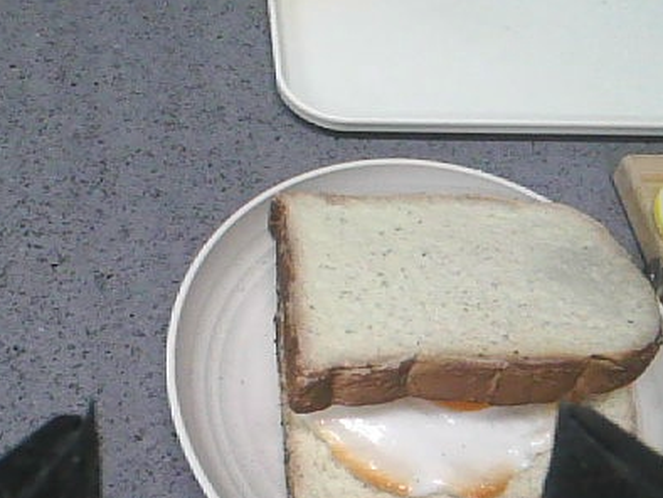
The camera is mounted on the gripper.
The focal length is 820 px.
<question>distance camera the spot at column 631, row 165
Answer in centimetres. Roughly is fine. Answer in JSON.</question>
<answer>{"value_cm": 40}</answer>
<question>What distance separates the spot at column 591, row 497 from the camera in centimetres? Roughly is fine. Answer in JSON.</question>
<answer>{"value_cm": 10}</answer>
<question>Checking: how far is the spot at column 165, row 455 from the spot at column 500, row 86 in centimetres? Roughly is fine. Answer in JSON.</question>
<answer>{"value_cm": 27}</answer>
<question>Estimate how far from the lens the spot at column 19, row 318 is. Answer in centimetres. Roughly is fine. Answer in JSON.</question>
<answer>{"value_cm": 32}</answer>
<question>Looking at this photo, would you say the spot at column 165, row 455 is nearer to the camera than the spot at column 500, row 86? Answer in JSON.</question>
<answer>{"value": true}</answer>
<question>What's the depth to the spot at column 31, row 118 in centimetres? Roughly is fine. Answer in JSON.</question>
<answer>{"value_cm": 39}</answer>
